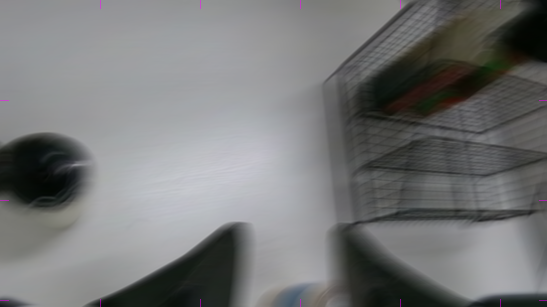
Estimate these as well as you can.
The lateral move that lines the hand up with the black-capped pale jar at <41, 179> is 18 centimeters to the left.
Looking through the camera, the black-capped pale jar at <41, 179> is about 27 centimeters away.
